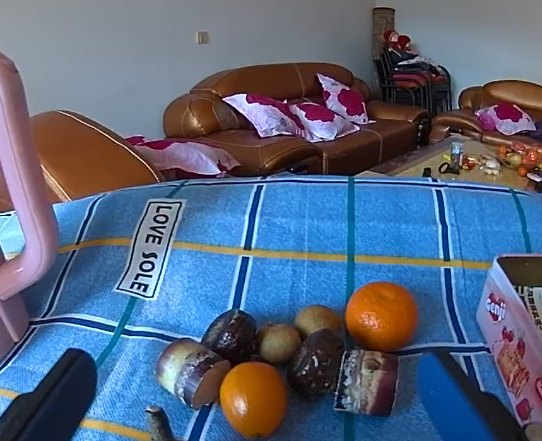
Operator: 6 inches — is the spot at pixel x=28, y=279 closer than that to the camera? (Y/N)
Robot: N
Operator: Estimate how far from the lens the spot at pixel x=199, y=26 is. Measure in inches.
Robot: 96.4 inches
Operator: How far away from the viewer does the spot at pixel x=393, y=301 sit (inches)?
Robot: 8.9 inches
